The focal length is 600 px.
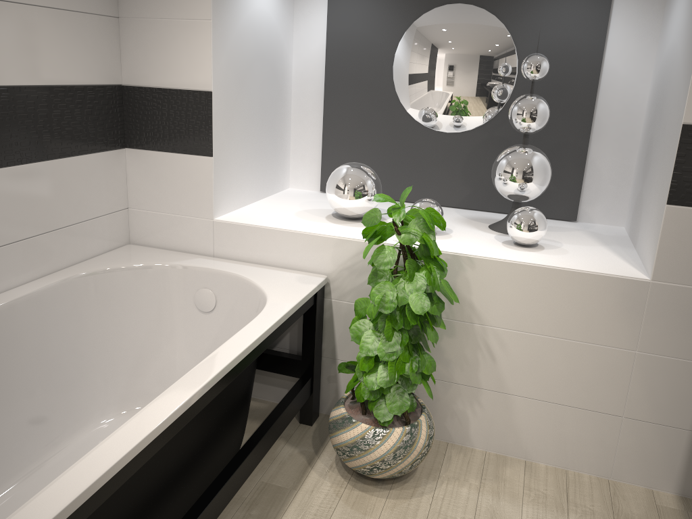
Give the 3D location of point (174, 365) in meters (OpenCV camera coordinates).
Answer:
(-0.76, 0.56, 2.66)

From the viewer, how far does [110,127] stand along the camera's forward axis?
2616 mm

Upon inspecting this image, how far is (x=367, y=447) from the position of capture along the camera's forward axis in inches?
85.3

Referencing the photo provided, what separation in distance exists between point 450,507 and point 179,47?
2.12 metres

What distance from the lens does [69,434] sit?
7.82ft

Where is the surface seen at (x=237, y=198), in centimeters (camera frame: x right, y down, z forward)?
(-52, -20, 286)

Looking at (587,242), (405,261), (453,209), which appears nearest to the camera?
(405,261)

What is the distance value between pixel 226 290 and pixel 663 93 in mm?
1958

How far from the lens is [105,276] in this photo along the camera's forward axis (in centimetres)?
250

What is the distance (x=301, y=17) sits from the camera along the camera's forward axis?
318 cm

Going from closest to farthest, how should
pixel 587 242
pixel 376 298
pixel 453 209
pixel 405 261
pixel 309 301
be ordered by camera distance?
pixel 376 298 < pixel 405 261 < pixel 309 301 < pixel 587 242 < pixel 453 209

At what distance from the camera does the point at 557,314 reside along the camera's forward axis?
2293 mm

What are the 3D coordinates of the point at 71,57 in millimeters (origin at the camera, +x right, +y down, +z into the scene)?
(-1078, -717, 2351)

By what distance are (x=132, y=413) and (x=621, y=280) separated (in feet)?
6.79

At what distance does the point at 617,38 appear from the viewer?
2.75m

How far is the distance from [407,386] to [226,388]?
67 cm

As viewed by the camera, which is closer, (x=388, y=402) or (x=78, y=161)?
(x=388, y=402)

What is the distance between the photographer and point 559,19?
2778 mm

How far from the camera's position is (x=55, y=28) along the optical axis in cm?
226

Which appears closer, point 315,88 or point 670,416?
point 670,416

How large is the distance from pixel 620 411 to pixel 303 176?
1.99 m

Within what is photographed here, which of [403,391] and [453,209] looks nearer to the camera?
[403,391]

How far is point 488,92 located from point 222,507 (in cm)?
217
